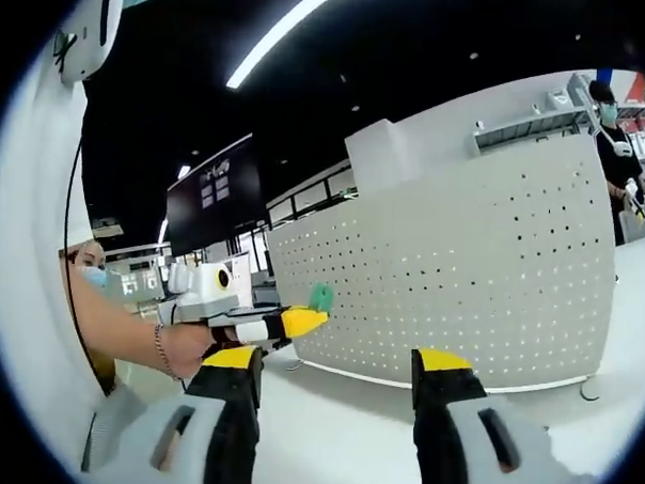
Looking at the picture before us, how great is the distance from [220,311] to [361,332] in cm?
28.0

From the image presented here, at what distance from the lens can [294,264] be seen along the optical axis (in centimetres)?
52.8

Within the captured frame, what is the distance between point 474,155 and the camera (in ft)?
6.715

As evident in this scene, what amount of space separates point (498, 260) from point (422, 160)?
273.2 centimetres

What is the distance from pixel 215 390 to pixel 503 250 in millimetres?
327

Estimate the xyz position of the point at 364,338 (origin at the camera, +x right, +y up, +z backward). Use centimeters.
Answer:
(8.2, -18.9, -41.0)

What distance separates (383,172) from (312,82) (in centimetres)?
146.1

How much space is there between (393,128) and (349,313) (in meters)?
2.971

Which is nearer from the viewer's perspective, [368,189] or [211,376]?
[211,376]

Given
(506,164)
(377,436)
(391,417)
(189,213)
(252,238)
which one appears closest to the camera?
(506,164)

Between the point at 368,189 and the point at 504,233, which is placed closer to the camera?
the point at 504,233

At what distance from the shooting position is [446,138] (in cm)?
224.9

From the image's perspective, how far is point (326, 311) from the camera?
237mm

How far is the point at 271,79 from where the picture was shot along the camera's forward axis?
1928 mm

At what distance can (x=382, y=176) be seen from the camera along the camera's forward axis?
2.809 meters

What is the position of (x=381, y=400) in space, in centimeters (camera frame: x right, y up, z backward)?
(10.8, -29.6, -33.6)

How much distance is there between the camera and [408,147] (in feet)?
8.680

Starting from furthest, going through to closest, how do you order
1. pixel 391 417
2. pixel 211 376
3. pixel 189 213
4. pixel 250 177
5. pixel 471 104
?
pixel 471 104
pixel 189 213
pixel 250 177
pixel 391 417
pixel 211 376

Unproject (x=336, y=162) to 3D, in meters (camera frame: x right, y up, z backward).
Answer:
(0.258, 1.456, -3.982)

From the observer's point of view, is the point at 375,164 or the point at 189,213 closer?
the point at 189,213

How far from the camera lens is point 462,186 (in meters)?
0.258

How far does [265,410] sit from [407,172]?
112.32 inches

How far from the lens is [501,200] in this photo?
223mm
